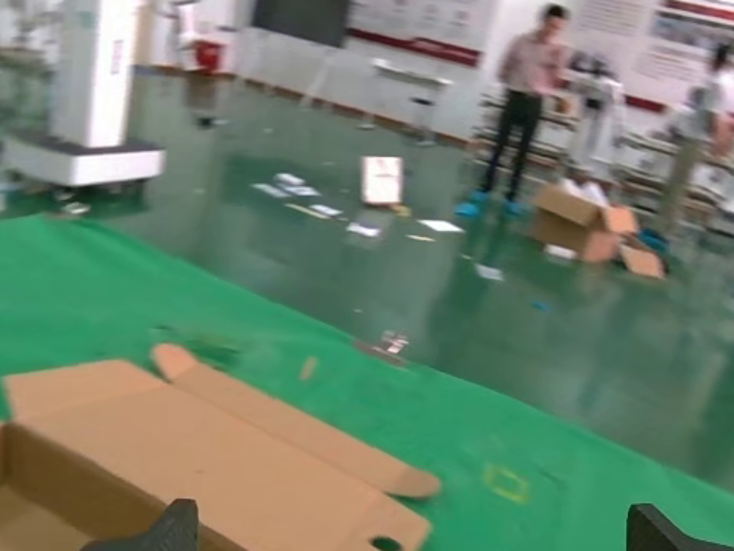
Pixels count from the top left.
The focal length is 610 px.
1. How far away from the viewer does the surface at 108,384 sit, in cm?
52.3 centimeters
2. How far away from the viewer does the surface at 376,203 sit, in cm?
428.4 centimeters
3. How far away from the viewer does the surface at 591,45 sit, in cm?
511.9 centimeters
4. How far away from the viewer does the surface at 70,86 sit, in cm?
288.6 centimeters
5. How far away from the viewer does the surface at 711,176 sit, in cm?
488.5 centimeters
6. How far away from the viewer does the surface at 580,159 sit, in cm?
513.6 centimeters
